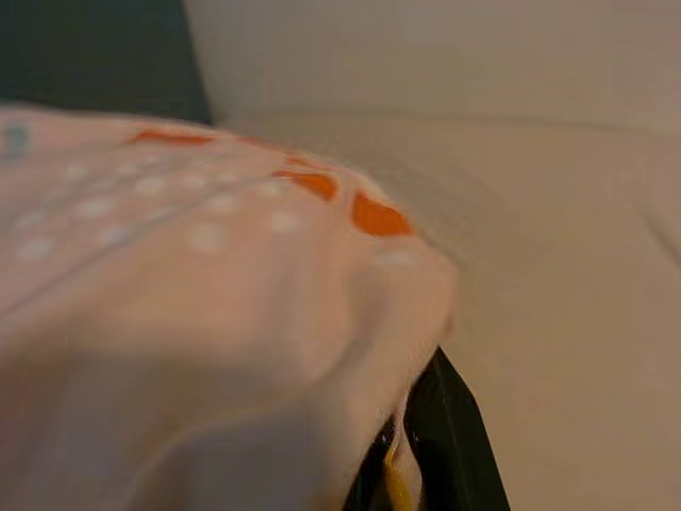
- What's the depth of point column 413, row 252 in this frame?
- 9.0 cm
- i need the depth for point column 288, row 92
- 91.5 cm
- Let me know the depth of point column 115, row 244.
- 8.9 cm
